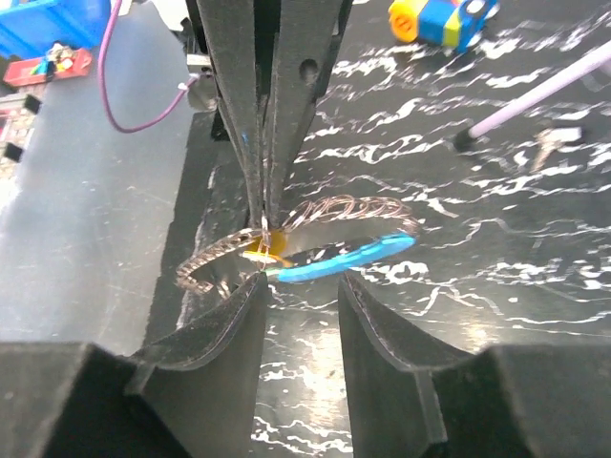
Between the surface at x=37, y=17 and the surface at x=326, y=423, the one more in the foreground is the surface at x=326, y=423.
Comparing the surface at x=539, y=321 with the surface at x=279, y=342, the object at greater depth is the surface at x=279, y=342.
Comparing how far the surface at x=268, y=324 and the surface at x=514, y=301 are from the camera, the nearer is the surface at x=514, y=301.
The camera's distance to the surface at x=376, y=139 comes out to 19.3 inches.
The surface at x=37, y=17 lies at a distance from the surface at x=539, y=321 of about 36.6 inches.
